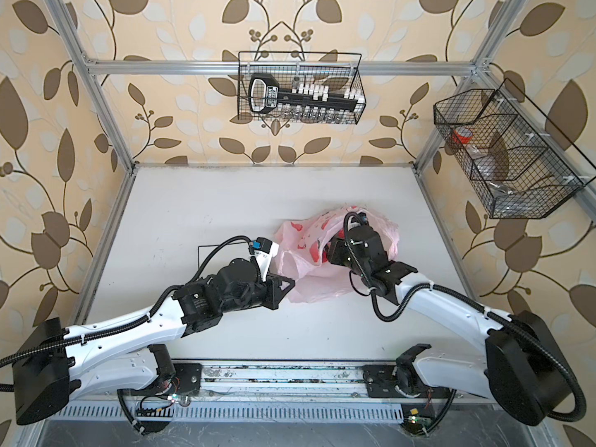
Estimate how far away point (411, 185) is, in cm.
118.5
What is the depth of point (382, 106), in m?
1.057
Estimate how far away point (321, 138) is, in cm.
116.8
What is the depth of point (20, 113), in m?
0.726
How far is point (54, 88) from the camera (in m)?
0.839
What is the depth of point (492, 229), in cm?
88.9
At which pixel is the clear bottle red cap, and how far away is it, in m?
(494, 172), 0.813 m
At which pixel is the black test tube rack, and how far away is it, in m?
(303, 101), 0.866 m
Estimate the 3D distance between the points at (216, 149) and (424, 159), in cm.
82.4
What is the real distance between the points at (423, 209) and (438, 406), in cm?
61.4
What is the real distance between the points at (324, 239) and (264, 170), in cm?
51.7
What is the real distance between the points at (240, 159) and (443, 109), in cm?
71.5
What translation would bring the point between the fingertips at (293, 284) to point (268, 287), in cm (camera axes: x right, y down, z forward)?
-6.4, -1.8, -8.4
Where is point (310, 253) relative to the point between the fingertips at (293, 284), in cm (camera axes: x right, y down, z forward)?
5.9, -5.3, 10.9
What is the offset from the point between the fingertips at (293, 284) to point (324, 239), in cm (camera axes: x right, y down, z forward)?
8.7, -9.7, 6.3
